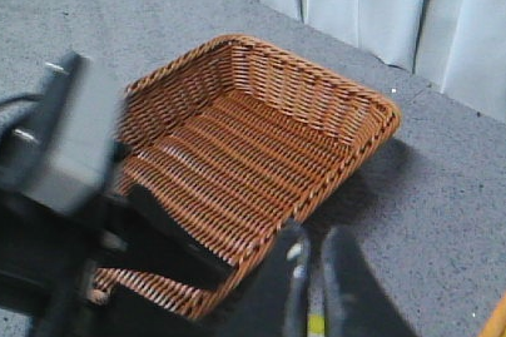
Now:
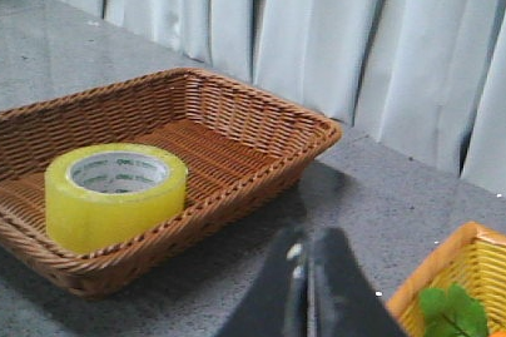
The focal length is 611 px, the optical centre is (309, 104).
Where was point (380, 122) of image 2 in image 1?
[444, 71]
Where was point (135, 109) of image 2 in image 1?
[182, 92]
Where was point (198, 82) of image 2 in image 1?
[244, 50]
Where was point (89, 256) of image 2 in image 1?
hidden
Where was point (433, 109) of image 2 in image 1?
[504, 69]
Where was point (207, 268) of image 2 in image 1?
hidden
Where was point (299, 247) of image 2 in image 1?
on the gripper
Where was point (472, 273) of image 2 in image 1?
out of view
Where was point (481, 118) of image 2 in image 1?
out of view
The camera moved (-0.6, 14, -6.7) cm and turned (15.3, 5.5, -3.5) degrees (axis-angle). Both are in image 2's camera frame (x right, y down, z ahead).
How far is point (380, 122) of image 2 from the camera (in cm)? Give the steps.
In image 1: (444, 71)
Lens distortion: small
Without the rotation = (444, 71) rotated by (-15.3, -5.5, 3.5) degrees = (382, 242)
Disparity in y = 242 - 122 = 120 px
Pixels from centre = 242 - 104 = 138 px
Depth = (focal length * move down - pixels from centre * move ahead) / disparity = (611 * 14 - 138 * (-6.7)) / 120 = (8554 - (-924.6)) / 120 = 9478.6 / 120 = 79.0 cm
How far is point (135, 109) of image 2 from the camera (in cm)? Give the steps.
In image 1: (182, 92)
Lens distortion: small
Without the rotation = (182, 92) rotated by (-15.3, -5.5, 3.5) degrees = (110, 250)
Disparity in y = 250 - 109 = 141 px
Pixels from centre = 250 - 104 = 146 px
Depth = (focal length * move down - pixels from centre * move ahead) / disparity = (611 * 14 - 146 * (-6.7)) / 141 = (8554 - (-978.2)) / 141 = 9532.2 / 141 = 67.6 cm
